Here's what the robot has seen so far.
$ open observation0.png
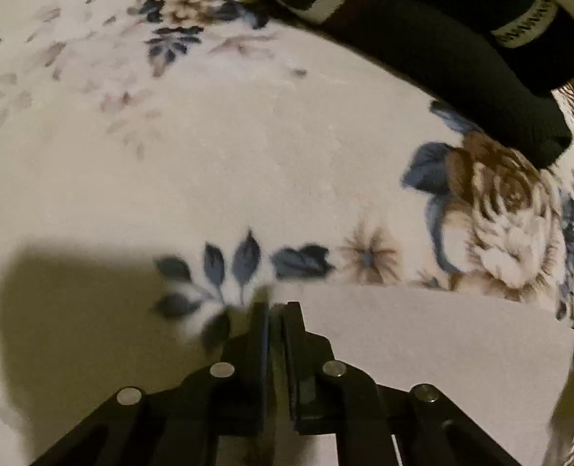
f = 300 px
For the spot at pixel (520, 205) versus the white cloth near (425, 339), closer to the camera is the white cloth near (425, 339).
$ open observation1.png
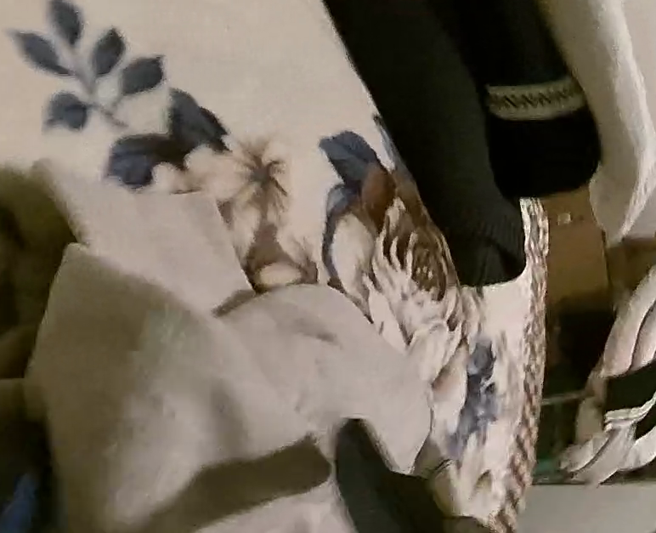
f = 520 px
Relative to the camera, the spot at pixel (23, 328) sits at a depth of 0.12 m.
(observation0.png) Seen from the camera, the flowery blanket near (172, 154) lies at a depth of 0.15 m.
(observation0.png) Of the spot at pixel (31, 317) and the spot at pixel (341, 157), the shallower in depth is the spot at pixel (31, 317).
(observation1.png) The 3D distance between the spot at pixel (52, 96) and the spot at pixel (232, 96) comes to 0.09 m.
